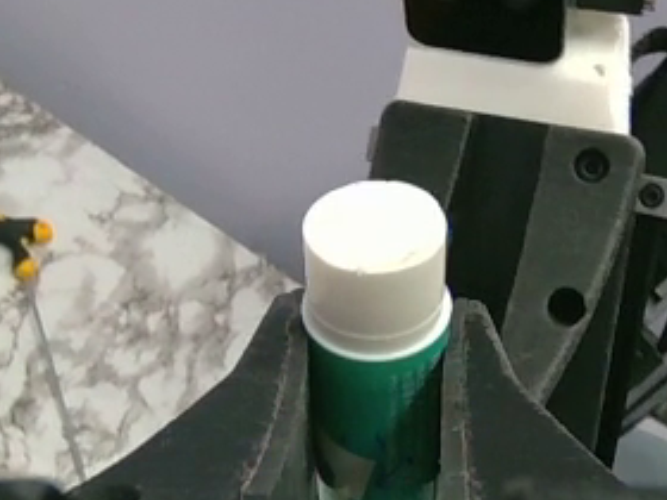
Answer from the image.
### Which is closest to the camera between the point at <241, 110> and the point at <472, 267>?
the point at <472, 267>

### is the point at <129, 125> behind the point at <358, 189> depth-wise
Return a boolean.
true

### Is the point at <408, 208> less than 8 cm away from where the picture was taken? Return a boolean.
false

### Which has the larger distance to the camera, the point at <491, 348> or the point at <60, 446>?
the point at <60, 446>

